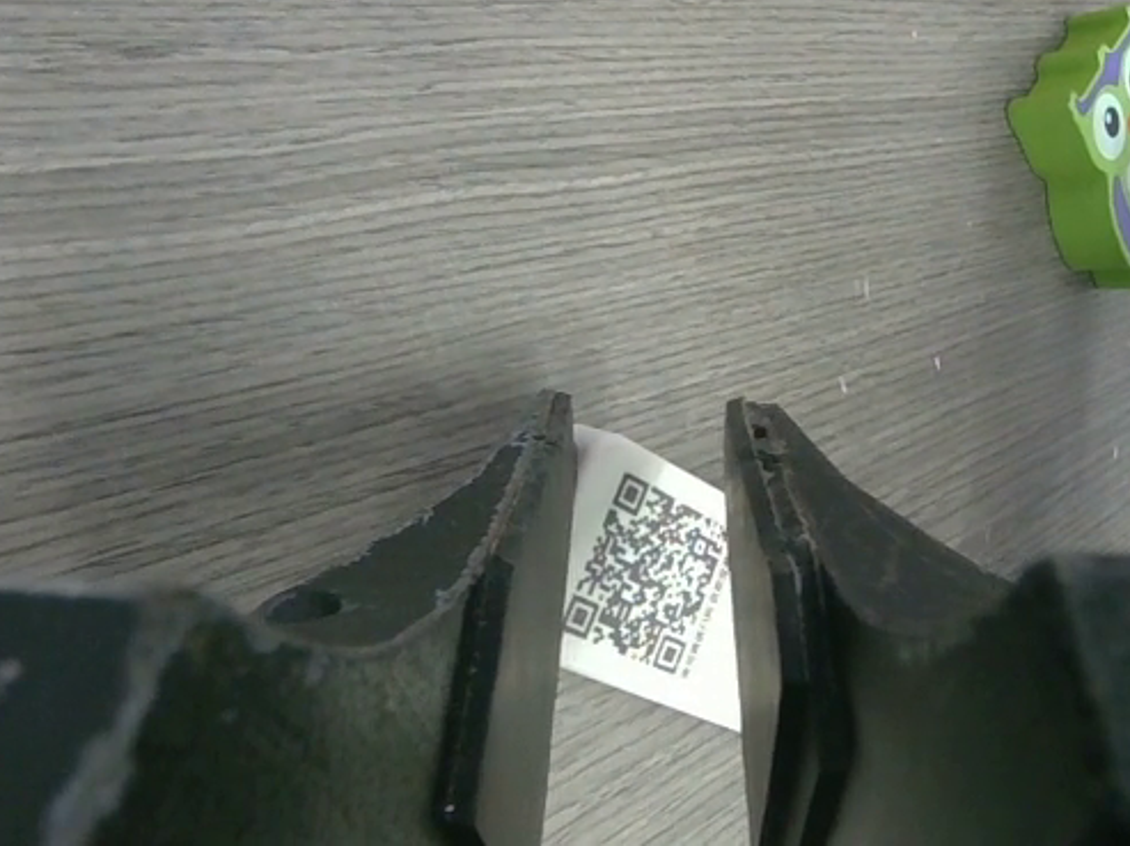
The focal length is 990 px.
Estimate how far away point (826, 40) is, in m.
0.214
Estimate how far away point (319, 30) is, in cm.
14.4
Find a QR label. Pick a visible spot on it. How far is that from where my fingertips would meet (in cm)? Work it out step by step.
Where the fingertips would meet: at (661, 421), depth ≈ 14.9 cm
QR label: at (652, 572), depth ≈ 15.5 cm
Ahead = object depth − fingertip depth = 15.5 − 14.9 = 0.6 cm
Right of the fingertips ≈ -0.2 cm
Down from the fingertips ≈ 2.4 cm
Straight-line distance = √(ahead² + right² + down²) = √(0.6² + (-0.2)² + 2.4²) = 2.5 cm
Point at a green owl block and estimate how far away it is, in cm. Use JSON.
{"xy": [1099, 124], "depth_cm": 25.4}
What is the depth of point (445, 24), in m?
0.157
